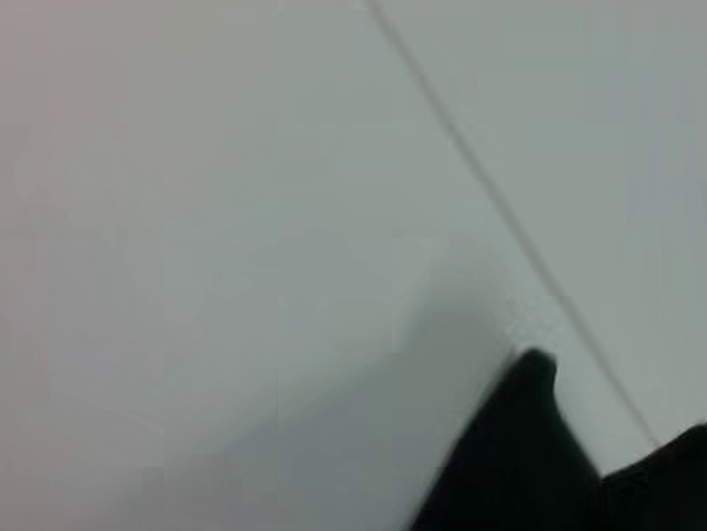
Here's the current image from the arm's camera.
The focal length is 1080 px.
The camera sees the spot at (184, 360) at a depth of 228 millimetres.
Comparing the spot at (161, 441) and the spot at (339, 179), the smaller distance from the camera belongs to the spot at (161, 441).
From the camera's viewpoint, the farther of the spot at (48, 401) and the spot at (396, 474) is the spot at (396, 474).
